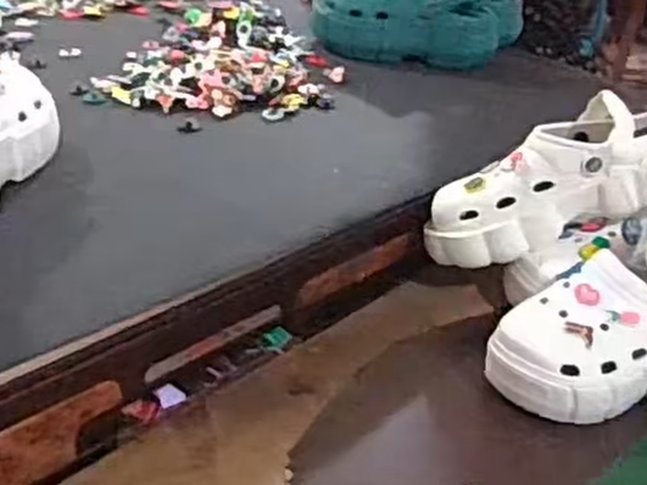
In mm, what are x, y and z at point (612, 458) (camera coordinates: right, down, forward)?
(241, 180, 683)

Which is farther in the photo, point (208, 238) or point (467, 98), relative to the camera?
point (467, 98)

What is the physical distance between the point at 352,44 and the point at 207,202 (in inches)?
17.28

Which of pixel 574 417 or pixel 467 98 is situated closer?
pixel 574 417

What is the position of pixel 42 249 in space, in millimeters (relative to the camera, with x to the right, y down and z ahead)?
(-243, 6, 729)

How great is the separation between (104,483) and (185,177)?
1.055ft

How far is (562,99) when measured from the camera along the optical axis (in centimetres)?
102.1

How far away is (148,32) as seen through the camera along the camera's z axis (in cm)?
122.4

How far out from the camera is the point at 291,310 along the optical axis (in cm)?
79.6

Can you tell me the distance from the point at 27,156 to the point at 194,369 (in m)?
0.265

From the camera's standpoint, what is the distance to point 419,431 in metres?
0.713

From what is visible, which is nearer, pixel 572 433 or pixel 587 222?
pixel 572 433

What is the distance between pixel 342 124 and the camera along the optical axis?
96.4 centimetres

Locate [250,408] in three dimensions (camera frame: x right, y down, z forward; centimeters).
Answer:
(-6.4, 14.6, 73.1)

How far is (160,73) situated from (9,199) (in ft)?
0.997

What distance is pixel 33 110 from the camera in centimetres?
83.6

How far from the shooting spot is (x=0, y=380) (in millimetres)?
610

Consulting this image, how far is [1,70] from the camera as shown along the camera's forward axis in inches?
33.12

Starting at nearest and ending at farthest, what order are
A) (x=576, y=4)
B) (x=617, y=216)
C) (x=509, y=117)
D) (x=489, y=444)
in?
1. (x=489, y=444)
2. (x=617, y=216)
3. (x=509, y=117)
4. (x=576, y=4)

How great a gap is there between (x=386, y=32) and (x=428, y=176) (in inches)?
12.80

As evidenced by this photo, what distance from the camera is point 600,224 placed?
2.752 feet

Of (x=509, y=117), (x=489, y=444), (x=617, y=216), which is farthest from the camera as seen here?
(x=509, y=117)

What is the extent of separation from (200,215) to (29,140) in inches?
7.25
